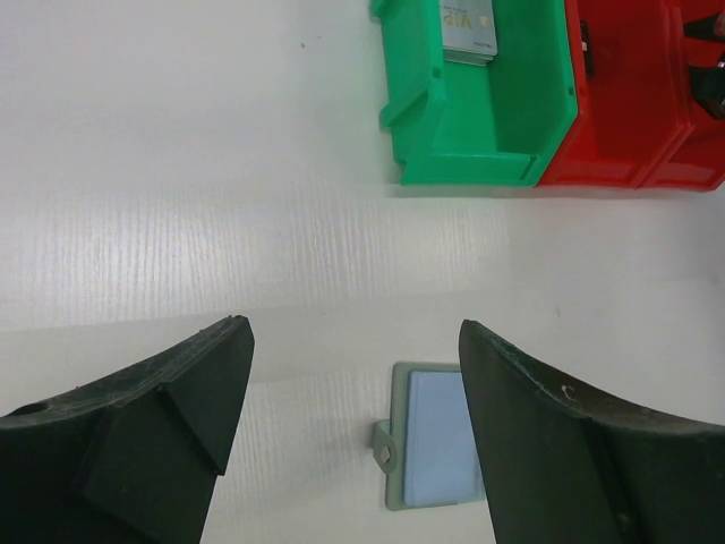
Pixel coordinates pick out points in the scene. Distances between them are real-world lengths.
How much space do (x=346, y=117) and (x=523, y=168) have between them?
14.3 cm

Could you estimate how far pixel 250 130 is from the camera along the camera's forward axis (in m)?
0.302

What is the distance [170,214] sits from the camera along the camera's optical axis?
0.279 metres

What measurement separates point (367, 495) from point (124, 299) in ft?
0.685

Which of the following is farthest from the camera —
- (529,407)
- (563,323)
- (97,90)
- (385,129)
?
(563,323)

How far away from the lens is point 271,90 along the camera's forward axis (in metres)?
0.310

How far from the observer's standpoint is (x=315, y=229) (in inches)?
12.30

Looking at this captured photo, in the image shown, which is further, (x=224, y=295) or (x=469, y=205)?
(x=469, y=205)

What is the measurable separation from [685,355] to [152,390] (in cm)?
52.9

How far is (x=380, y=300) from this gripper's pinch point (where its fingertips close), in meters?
0.177

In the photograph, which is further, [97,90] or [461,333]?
[97,90]

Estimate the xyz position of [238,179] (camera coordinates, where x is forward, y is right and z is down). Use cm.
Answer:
(29.6, -8.4, -6.4)

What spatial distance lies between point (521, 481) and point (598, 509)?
1.05 inches

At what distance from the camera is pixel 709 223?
1.595ft

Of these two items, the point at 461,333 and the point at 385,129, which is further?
the point at 385,129

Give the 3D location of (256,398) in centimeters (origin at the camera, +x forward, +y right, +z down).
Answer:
(28.7, -7.0, 8.0)

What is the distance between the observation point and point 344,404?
0.309 meters

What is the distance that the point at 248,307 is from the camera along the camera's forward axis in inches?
11.45

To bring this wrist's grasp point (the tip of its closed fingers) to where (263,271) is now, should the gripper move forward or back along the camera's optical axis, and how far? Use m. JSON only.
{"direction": "forward", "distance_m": 0.147}

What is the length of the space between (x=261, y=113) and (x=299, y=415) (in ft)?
0.684

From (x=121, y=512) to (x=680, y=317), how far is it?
531mm

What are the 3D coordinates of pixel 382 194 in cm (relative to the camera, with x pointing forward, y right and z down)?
(33.5, 1.4, -6.1)

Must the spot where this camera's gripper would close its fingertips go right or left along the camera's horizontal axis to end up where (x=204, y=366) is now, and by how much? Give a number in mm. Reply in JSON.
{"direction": "left", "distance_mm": 34}

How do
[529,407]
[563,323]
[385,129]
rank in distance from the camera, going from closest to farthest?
[529,407], [385,129], [563,323]

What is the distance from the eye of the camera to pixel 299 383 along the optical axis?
29.9 cm

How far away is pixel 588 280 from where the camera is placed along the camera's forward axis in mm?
407

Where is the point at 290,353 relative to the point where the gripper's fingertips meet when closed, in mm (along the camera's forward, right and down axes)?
(149, -45, 36)
